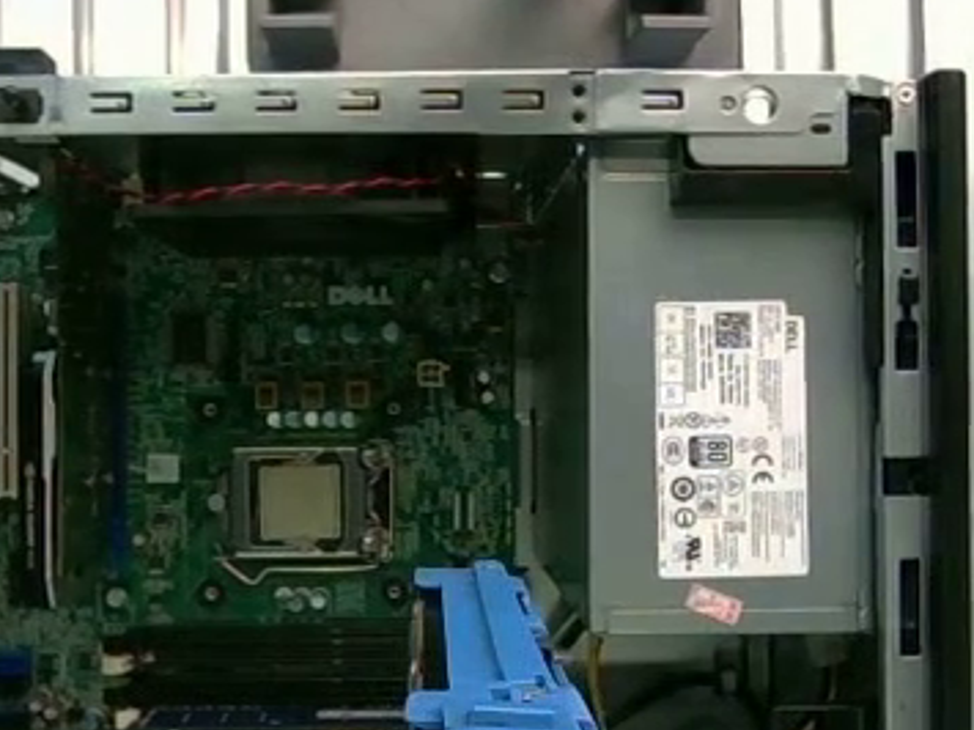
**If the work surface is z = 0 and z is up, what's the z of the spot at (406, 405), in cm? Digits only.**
1.5

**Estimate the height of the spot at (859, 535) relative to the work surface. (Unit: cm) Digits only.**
15.7

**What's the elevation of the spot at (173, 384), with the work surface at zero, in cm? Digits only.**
1.5

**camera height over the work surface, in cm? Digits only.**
45.9

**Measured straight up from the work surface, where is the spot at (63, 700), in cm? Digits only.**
1.7

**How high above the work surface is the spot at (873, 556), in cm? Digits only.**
15.8

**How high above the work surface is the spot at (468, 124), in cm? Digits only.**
16.9

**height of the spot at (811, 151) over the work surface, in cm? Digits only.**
16.8

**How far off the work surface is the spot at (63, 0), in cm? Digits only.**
0.0

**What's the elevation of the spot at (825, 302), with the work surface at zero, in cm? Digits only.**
15.6

